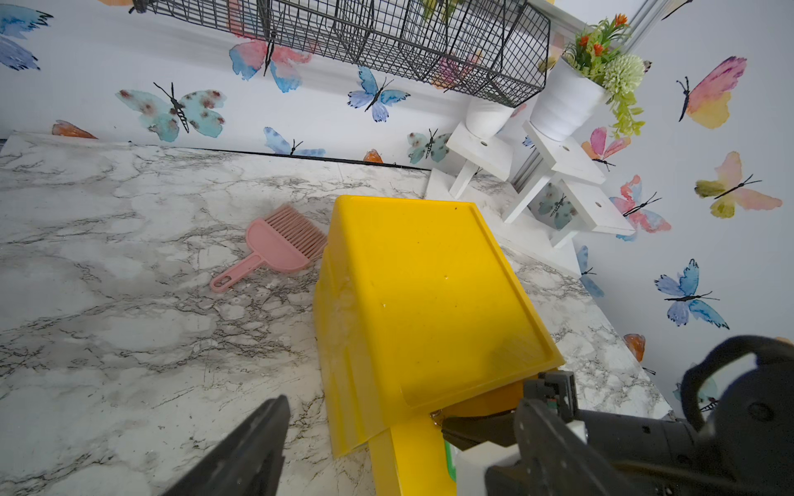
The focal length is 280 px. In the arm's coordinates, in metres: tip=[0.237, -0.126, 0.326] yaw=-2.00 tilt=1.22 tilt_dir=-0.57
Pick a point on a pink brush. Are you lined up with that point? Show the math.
Pink brush: at (279, 249)
Spot straight below the gripper: (302, 483)
Error right in the picture ≈ -0.103 m
Error up in the picture ≈ 0.287 m
Picture right, in the arm's axes = (cos(yaw), sin(yaw)) = (cos(-2.00), sin(-2.00)) = (-0.416, -0.909)
Picture up, in the arm's axes = (-sin(yaw), cos(yaw)) = (0.909, -0.416)
Move = error right × picture right + error up × picture up = -0.103 × (-0.416, -0.909) + 0.287 × (0.909, -0.416) = (0.304, -0.026) m
Target = tip + move = (0.237, -0.126) + (0.304, -0.026) = (0.541, -0.152) m
Distance to move = √(0.304² + (-0.026)²) = 0.305 m
Lined up (within 0.02 m)? 0.305 ≥ 0.02, so no
